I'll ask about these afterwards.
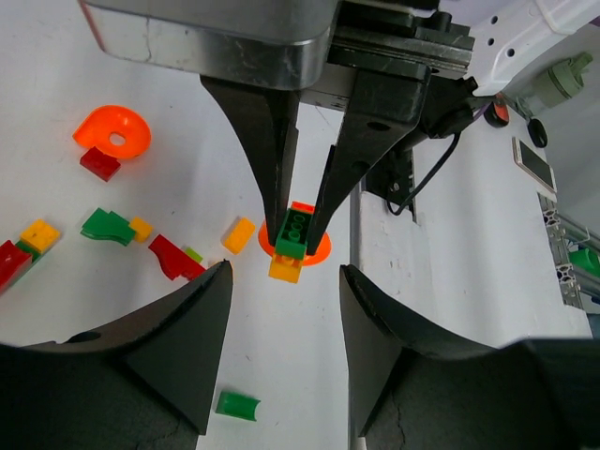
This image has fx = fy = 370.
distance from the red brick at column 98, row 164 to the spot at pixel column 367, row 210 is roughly 11 inches
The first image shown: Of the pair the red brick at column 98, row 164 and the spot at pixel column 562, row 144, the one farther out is the spot at pixel column 562, row 144.
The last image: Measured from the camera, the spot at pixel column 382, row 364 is 3 inches away.
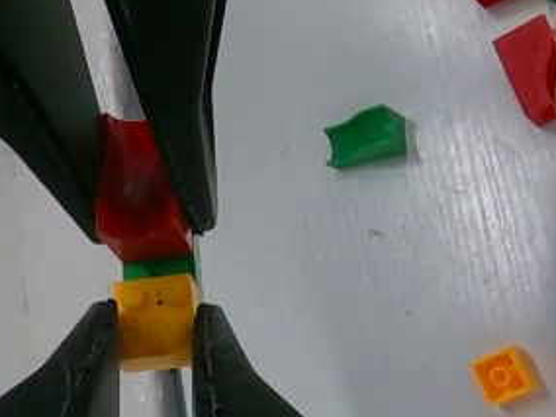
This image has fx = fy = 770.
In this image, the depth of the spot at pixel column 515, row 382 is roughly 11 inches.
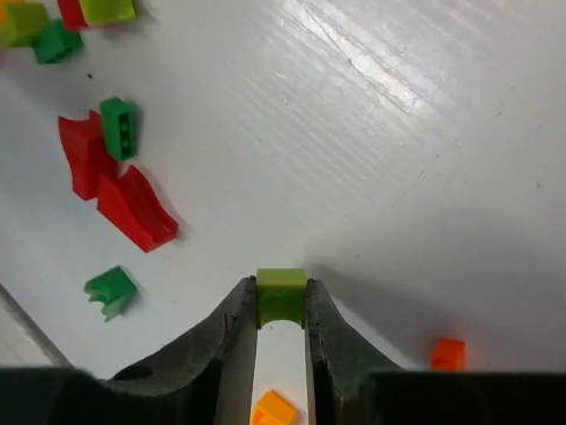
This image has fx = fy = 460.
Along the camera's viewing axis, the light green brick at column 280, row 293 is 6 inches out.
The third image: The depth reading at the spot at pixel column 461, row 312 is 5 inches.
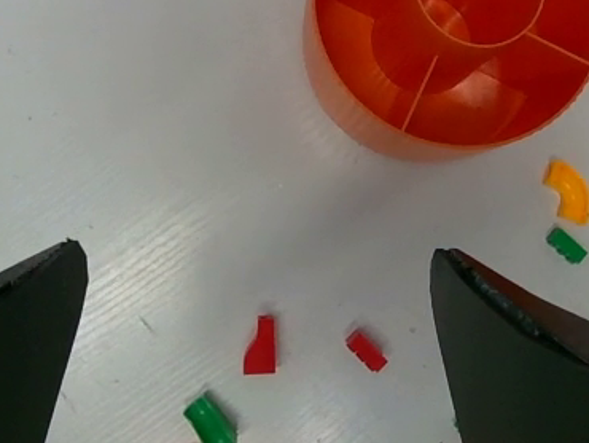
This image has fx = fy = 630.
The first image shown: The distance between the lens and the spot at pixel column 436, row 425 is 2 inches.
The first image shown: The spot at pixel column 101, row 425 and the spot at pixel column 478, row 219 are 25 inches apart.
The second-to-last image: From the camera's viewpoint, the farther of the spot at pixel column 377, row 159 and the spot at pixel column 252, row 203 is the spot at pixel column 252, row 203.
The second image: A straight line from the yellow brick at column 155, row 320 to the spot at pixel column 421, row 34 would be 8 inches long.
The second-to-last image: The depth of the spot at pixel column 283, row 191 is 6 inches.
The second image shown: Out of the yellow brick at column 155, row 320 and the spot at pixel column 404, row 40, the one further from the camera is the spot at pixel column 404, row 40.
